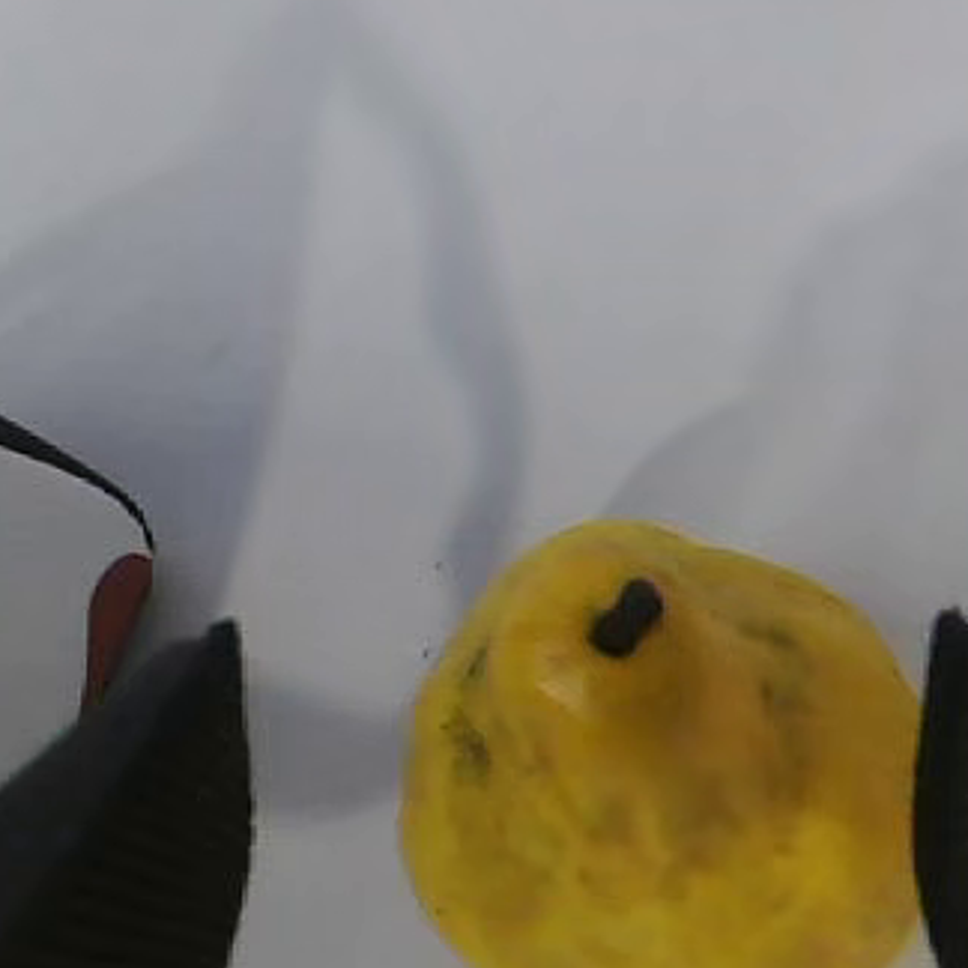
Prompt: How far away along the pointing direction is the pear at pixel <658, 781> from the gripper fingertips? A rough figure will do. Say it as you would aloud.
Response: Three centimetres.

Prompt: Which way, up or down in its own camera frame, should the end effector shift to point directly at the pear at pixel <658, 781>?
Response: Down.

